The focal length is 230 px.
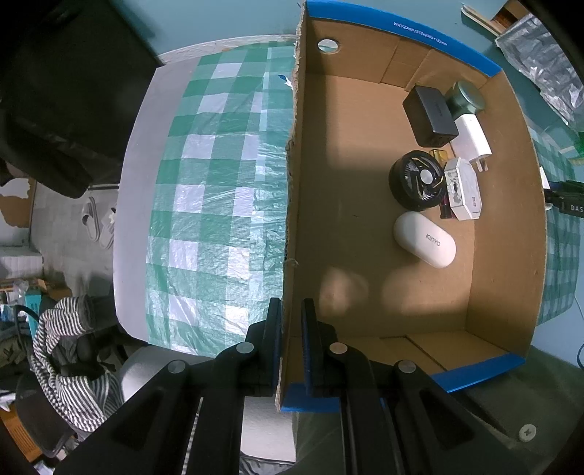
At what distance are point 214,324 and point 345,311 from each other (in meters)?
0.136

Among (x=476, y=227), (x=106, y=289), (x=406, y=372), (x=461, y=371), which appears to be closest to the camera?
(x=406, y=372)

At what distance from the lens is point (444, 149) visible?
0.208 meters

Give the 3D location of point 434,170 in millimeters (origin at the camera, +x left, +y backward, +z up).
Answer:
(-143, -181, 75)

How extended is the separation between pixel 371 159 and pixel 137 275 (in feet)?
0.968

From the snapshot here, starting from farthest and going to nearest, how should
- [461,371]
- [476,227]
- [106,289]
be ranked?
[106,289], [476,227], [461,371]

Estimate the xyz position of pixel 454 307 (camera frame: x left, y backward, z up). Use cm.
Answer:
(-19.7, -20.7, -7.4)

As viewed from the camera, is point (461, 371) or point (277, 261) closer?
point (461, 371)

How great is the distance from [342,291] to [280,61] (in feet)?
0.943

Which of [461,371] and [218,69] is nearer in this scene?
[461,371]

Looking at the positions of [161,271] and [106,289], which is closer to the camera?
[161,271]

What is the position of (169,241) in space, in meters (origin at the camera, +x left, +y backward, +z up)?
(0.131, -0.219, 0.005)

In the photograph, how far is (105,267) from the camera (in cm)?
97.5

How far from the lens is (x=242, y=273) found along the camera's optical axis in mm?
217

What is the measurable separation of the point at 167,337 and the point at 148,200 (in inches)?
6.39

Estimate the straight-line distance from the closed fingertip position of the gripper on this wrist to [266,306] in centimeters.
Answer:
9.2

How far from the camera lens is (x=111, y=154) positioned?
495 mm

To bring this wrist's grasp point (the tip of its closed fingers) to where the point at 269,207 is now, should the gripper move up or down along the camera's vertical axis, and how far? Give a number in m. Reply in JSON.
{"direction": "up", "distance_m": 0.072}

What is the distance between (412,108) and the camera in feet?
0.630

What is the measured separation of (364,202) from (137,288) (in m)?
0.275

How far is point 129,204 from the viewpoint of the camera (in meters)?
0.221

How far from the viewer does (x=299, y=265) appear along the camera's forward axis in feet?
0.695

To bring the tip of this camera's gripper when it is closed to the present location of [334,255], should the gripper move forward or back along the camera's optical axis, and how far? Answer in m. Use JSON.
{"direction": "forward", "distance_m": 0.081}

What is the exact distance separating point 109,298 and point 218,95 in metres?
1.161

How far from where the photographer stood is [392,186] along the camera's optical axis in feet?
0.671

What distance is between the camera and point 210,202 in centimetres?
21.8

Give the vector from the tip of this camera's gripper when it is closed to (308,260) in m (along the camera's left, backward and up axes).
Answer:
(-0.018, -0.081, 0.021)
